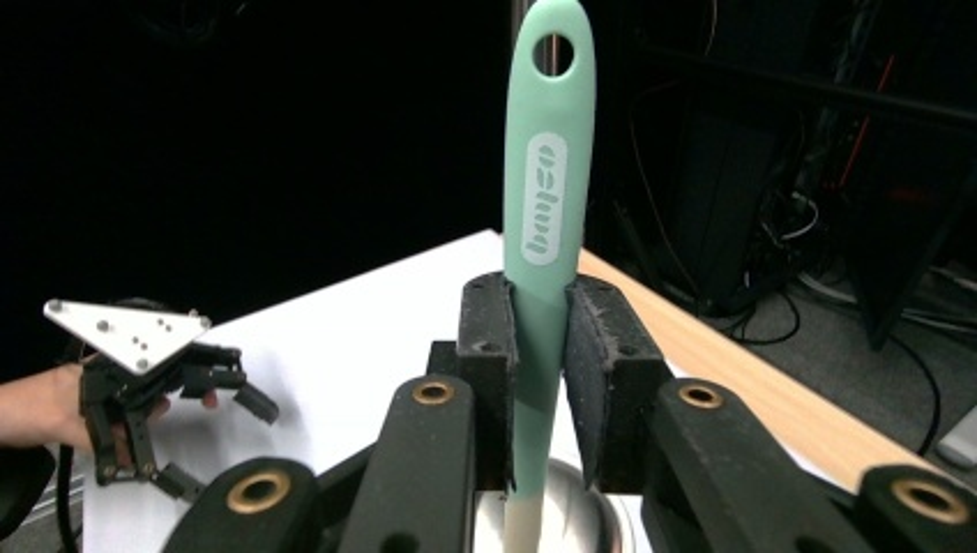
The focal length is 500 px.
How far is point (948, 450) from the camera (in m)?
1.071
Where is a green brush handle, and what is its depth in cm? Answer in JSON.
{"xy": [551, 100], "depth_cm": 8.1}
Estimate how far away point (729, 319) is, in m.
1.484
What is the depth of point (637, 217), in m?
1.565
